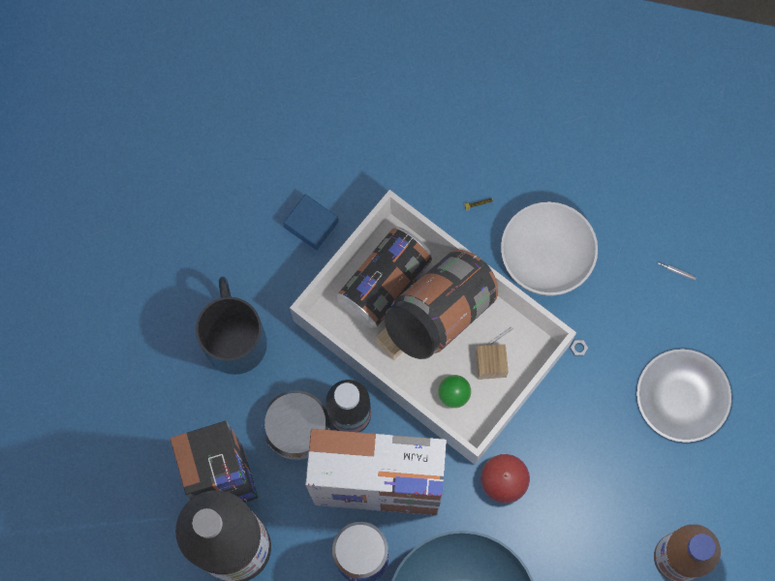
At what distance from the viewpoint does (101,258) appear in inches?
79.63

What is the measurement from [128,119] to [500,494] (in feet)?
2.328

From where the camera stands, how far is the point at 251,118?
207.0 cm

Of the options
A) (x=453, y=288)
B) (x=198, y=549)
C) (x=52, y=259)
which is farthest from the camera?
(x=52, y=259)

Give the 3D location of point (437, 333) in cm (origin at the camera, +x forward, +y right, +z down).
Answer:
(185.8, 6.0, 5.2)

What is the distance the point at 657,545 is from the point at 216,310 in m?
0.629

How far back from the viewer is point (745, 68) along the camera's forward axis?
208.3 centimetres

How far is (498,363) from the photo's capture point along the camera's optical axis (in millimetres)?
1944

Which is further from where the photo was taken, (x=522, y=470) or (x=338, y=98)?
(x=338, y=98)

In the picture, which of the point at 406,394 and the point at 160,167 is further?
the point at 160,167

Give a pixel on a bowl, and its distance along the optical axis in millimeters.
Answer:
(549, 249), 2017 millimeters

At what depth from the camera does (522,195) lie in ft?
6.694

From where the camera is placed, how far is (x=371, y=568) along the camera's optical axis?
5.905ft

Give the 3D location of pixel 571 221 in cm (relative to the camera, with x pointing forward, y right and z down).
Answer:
(200.2, 24.0, -9.0)

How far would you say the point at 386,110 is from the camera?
6.795 ft

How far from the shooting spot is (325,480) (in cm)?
173.8

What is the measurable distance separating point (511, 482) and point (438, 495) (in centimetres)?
18.3

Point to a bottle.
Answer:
(223, 536)

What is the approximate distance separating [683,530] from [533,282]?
383 millimetres
